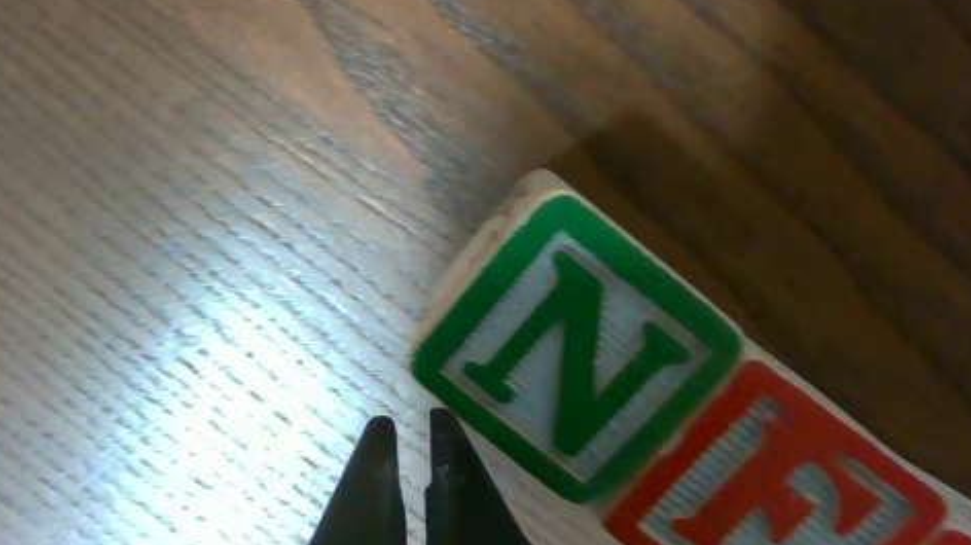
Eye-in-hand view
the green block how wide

Somewhere near 3.1 centimetres.

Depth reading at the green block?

I'd say 7.9 centimetres.

